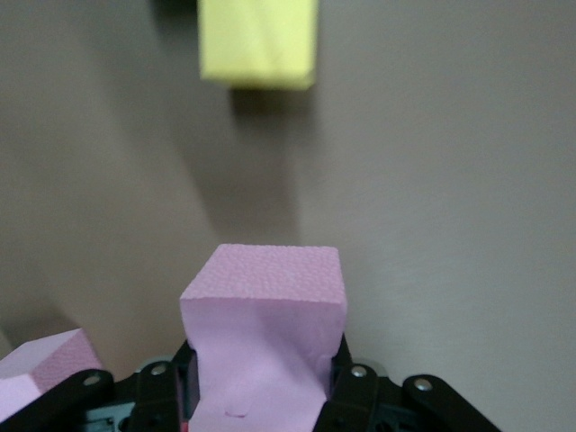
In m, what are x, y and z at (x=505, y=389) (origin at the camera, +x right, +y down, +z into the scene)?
(0.181, 0.143, 0.292)

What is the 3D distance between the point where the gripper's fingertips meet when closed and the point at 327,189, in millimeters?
133

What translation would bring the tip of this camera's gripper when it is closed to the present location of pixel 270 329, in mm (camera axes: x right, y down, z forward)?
(3, -25, -45)

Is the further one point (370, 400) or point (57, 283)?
point (57, 283)

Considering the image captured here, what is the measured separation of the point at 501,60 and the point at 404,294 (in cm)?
17.9

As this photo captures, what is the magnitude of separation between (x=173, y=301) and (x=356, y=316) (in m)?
0.154

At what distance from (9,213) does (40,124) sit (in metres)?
0.082

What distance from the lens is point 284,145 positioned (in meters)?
0.254

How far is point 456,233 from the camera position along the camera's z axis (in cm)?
26.1

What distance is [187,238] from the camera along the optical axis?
0.279 m

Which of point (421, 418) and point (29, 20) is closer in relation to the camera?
point (421, 418)

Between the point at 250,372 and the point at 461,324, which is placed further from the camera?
the point at 461,324

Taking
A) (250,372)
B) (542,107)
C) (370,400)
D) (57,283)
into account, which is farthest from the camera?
(57,283)

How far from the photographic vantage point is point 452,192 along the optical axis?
9.98 inches

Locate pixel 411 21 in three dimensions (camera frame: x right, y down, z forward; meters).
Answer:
(0.079, -0.130, 0.226)

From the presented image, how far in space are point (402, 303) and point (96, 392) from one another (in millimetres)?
232

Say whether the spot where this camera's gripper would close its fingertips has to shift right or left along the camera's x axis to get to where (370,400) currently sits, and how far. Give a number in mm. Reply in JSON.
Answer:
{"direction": "right", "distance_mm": 33}

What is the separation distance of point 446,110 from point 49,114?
0.954 ft

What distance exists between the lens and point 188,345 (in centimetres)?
13.2

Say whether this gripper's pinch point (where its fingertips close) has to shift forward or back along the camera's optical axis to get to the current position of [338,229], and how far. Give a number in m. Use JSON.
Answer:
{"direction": "forward", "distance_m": 0.103}

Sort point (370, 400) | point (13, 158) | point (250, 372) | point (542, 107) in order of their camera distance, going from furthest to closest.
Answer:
point (13, 158) > point (542, 107) > point (250, 372) > point (370, 400)

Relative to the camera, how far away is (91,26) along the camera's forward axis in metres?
0.242

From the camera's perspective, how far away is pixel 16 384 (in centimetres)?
25.4

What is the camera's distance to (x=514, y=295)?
0.270 metres

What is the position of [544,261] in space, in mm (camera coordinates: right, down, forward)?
(192, 31, 261)

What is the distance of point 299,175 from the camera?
0.259m

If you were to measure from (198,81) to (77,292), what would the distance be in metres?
0.207
